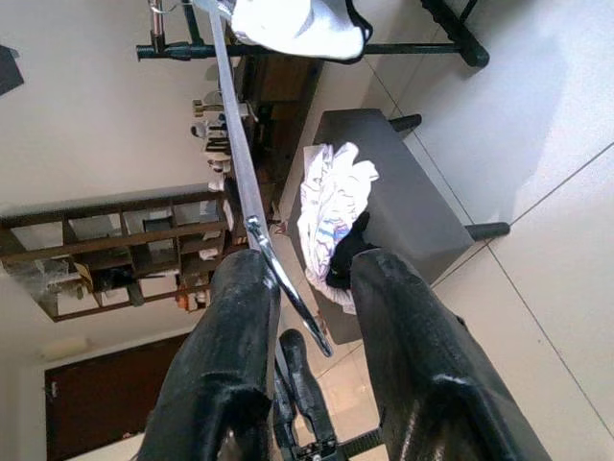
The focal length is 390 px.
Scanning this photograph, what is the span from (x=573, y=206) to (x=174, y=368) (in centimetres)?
108.3

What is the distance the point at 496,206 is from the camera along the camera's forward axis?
112.9 centimetres

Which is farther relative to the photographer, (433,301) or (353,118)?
(353,118)

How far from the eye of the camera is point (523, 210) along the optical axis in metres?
1.04

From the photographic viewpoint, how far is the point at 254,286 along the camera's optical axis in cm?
7.6

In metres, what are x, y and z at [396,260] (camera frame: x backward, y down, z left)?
(-0.088, 0.008, -0.021)

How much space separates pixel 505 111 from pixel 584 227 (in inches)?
14.35

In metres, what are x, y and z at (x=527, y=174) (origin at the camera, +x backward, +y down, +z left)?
(-1.013, -0.135, -0.585)

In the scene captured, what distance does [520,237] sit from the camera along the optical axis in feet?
3.52

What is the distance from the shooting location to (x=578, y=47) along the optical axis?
0.85 metres

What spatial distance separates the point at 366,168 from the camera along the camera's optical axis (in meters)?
0.86

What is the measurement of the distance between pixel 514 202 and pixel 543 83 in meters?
0.31

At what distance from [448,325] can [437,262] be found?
2.773ft

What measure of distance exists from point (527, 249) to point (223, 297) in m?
1.17

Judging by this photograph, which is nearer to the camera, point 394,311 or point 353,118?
point 394,311

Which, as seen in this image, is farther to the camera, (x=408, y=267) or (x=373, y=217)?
(x=373, y=217)

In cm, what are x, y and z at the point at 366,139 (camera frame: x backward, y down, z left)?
(-94.1, -20.9, -14.6)

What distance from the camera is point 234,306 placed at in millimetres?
69

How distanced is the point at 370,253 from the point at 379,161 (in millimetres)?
850

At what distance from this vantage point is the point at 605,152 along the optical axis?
832 mm

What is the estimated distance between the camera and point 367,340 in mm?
85
